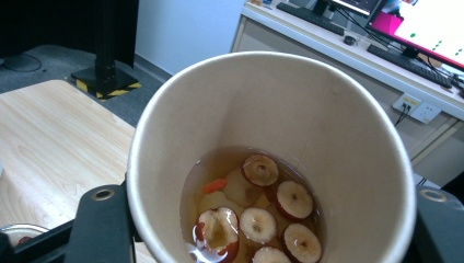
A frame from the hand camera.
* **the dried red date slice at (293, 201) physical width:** 2.2 cm
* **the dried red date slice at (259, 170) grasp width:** 2.3 cm
